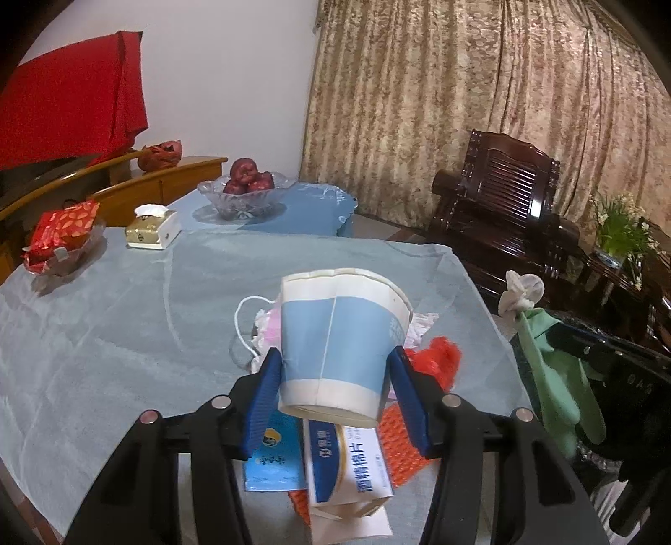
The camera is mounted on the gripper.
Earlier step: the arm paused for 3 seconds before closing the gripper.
How far back from the lens is the tissue box near (153, 229)? Use a full sentence.
Answer:
The camera depth at the tissue box near (153, 229) is 16.6 inches.
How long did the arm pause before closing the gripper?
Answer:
The arm paused for 3 seconds.
How far off is the dark wooden armchair near (503, 201) from whoever took this picture? Use a full sentence.
Answer:
Measured from the camera, the dark wooden armchair near (503, 201) is 54.9 inches away.
Which of these is closer to the viewer: the red plastic bag near (436, 361) or pixel (500, 167)? Use a full sentence.
Answer:
Of the red plastic bag near (436, 361) and pixel (500, 167), the shallower in depth is the red plastic bag near (436, 361).
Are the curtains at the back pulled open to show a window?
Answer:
No, they are closed.
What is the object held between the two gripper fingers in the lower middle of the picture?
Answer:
It is a blue and white paper cup.
How much distance separates the camera from pixel (502, 163)? Tell me briefly.
Answer:
The range from the camera to pixel (502, 163) is 52.9 inches.
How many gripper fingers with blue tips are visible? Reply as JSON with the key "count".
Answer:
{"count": 2}
